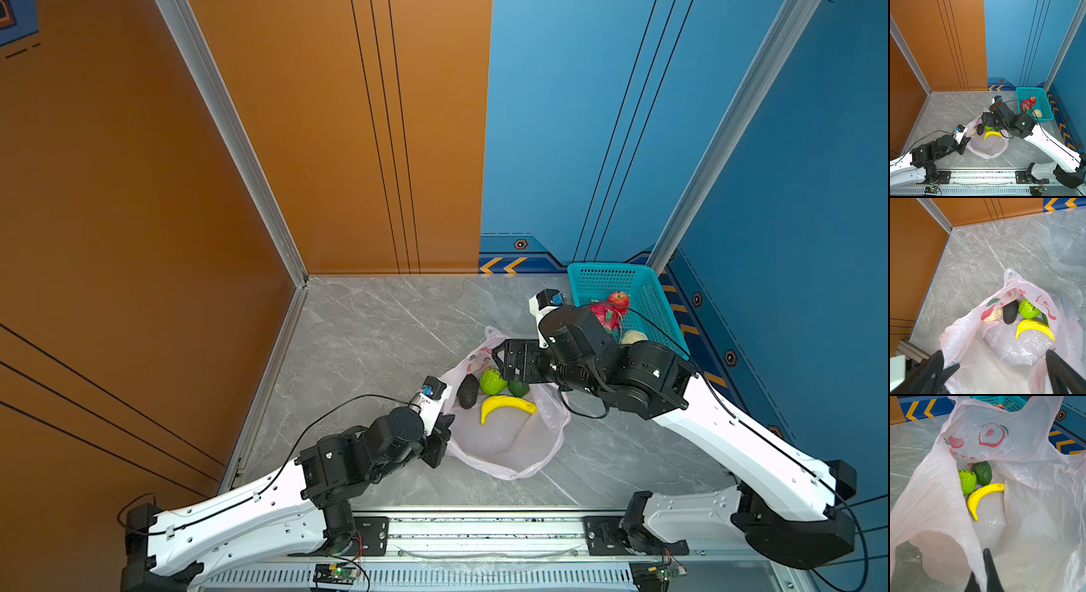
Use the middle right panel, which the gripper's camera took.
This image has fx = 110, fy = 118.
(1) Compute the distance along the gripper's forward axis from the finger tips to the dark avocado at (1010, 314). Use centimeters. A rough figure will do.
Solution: Roughly 25 cm
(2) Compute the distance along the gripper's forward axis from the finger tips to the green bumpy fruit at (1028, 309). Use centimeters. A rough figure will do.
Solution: Roughly 22 cm
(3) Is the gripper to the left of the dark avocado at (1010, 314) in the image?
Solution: Yes
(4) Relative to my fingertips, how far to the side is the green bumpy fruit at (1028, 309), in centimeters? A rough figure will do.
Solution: 11 cm to the right
